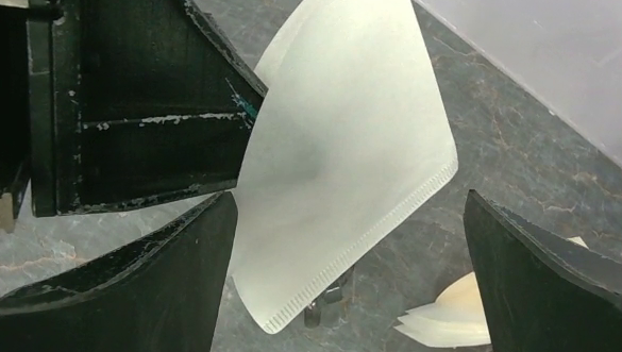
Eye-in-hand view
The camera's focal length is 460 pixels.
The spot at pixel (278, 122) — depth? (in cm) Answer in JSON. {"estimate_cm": 14.9}
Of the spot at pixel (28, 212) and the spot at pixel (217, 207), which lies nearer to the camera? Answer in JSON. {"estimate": "spot at pixel (217, 207)"}
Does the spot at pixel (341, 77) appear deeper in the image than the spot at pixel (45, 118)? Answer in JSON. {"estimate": true}
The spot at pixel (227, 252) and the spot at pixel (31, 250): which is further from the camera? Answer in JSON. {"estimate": "spot at pixel (31, 250)"}
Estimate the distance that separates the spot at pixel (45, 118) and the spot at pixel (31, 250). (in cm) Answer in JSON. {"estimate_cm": 50.8}
